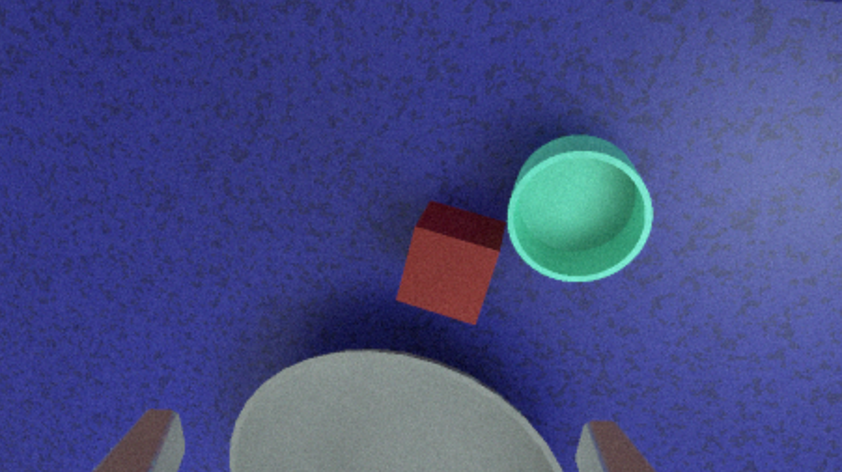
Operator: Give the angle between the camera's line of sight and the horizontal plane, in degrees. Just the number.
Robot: 67
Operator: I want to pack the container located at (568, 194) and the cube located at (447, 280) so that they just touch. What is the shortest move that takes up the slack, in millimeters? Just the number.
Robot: 5
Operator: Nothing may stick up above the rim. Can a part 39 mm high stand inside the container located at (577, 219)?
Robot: No
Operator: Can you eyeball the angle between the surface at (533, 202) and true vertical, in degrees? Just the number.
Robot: 90
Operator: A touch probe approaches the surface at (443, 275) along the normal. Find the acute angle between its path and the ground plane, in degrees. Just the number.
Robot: 90
